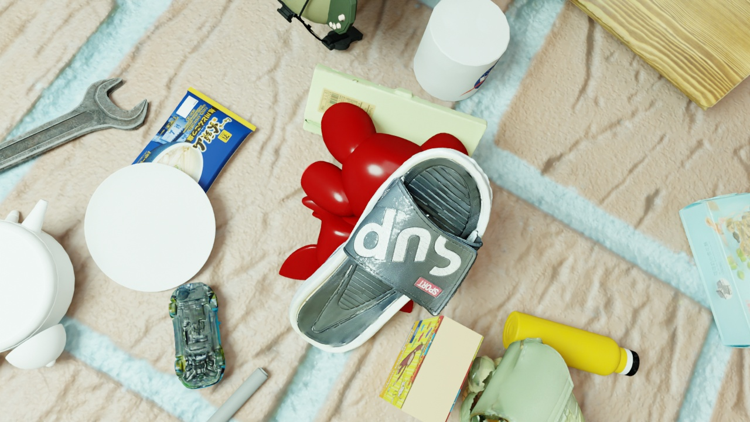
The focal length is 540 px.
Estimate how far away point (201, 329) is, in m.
0.532
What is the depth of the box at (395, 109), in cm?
59.6
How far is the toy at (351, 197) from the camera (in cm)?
55.7
